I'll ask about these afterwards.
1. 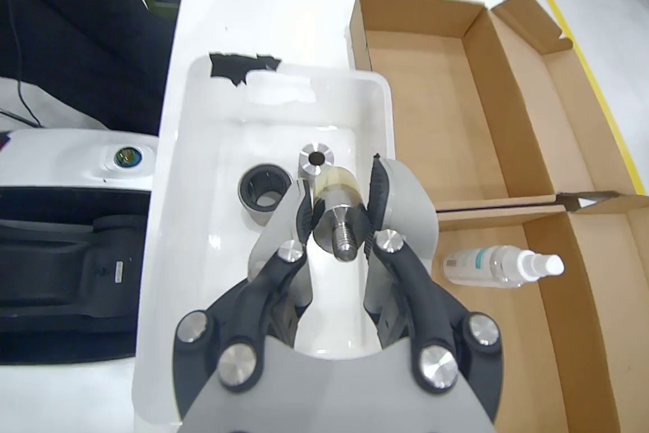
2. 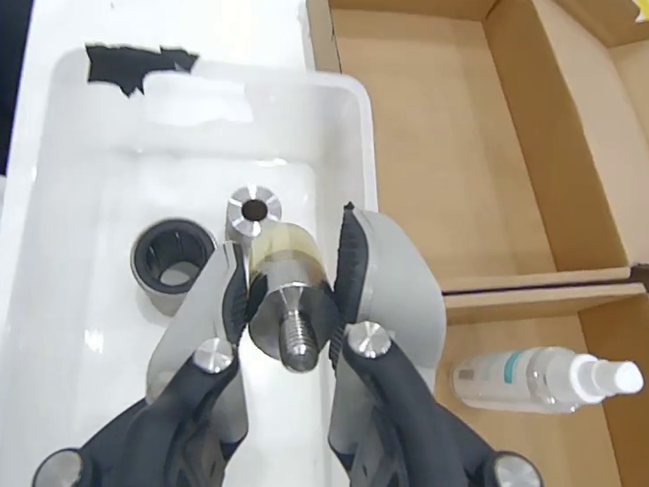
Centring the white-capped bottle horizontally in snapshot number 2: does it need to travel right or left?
left
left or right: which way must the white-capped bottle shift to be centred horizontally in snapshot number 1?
left
